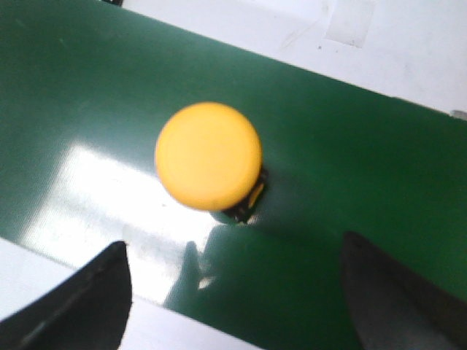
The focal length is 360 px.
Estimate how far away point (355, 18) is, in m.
0.28
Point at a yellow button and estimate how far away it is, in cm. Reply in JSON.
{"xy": [209, 156], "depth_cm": 10.8}
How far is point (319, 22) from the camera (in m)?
0.28
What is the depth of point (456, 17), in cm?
28.2
